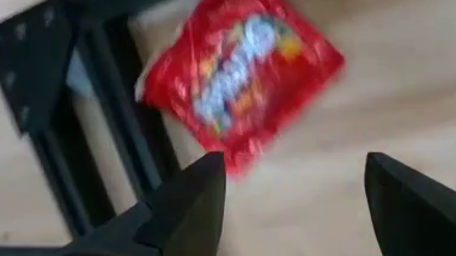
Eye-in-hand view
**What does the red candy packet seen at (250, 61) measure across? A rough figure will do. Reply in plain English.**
Probably around 67 mm.

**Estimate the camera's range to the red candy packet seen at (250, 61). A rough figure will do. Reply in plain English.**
Roughly 175 mm.

